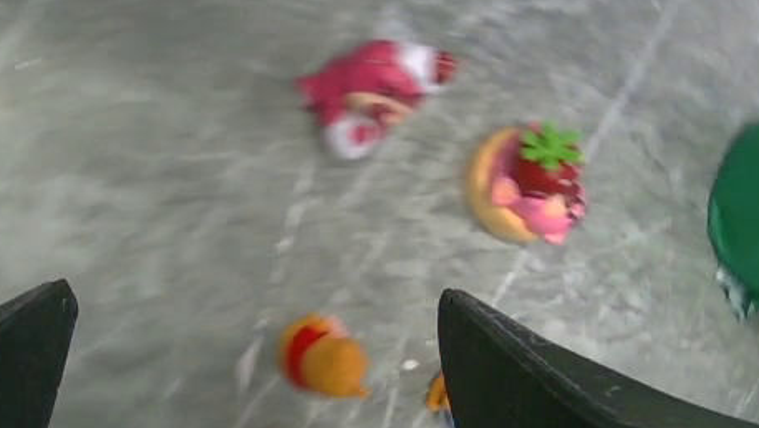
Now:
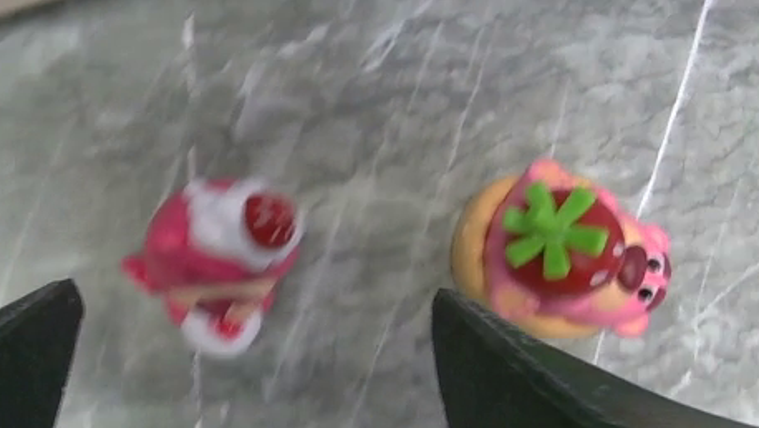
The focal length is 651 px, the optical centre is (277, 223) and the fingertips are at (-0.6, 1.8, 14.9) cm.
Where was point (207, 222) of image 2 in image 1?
[409, 54]
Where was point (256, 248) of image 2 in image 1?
[431, 79]
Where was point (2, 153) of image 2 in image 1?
out of view
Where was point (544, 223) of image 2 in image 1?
[547, 141]
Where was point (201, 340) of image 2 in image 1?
[339, 139]
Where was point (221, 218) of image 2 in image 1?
[417, 55]
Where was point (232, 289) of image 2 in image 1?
[395, 103]
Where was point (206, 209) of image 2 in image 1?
[407, 48]
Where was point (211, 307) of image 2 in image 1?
[369, 113]
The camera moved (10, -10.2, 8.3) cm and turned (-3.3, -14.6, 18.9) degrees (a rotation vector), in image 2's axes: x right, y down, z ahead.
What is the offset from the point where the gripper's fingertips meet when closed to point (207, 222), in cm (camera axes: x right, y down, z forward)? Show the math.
Match in image 1: (409, 54)
Lens distortion: small
With the camera's turn undone = (409, 54) rotated by (3.3, 14.6, -18.9) degrees = (519, -67)
Disparity in x = 519 − 207 = 312 px
Pixels from centre = 519 − 277 = 242 px
Depth = (focal length × move right − pixels from centre × move ahead) / disparity = (651 × 10 − 242 × 8.3) / 312 = (6510 − 2008.6) / 312 = 4501.4 / 312 = 14.4 cm
Right of the camera = (x − centre x) × depth / focal length = (207 − 277) × 14.4 / 651 = -1.5 cm
Down from the camera = (y − centre y) × depth / focal length = (222 − 223) × 14.4 / 651 = 0.0 cm
From the fingertips = (right, down, depth) − fingertips = (-1.5, 0.0, 14.4) − (-0.6, 1.8, 14.9) = (-0.9, -1.8, -0.5) cm
Would the fingertips close on that exact spot? maybe
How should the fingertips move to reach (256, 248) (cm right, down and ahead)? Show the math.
Match in image 1: (431, 79)
Lens distortion: small
With the camera's turn undone = (431, 79) rotated by (3.3, 14.6, -18.9) degrees = (552, -51)
Disparity in y = -51 − 248 = -299 px
Pixels from centre = -51 − 223 = -274 px
Depth = (focal length × move down − pixels from centre × move ahead) / disparity = (651 × (-10.2) − (-274) × 8.3) / (-299) = (-6640.2 − (-2274.2)) / (-299) = -4366 / (-299) = 14.6 cm
Right of the camera = (x − centre x) × depth / focal length = (256 − 277) × 14.6 / 651 = -0.5 cm
Down from the camera = (y − centre y) × depth / focal length = (248 − 223) × 14.6 / 651 = 0.6 cm
From the fingertips = (right, down, depth) − fingertips = (-0.5, 0.6, 14.6) − (-0.6, 1.8, 14.9) = (0.1, -1.2, -0.3) cm
Would the fingertips close on that exact spot? maybe
